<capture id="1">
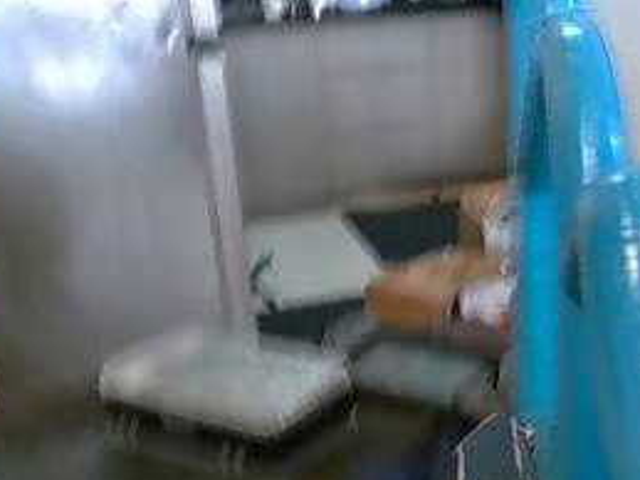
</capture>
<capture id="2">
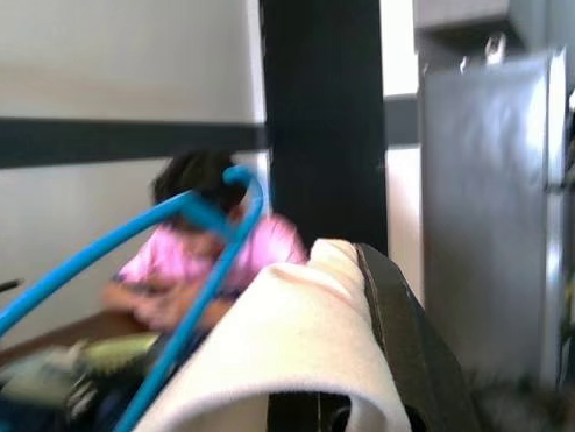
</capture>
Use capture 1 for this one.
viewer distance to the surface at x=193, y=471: 56.2 cm
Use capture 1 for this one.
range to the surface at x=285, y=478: 54.1 cm
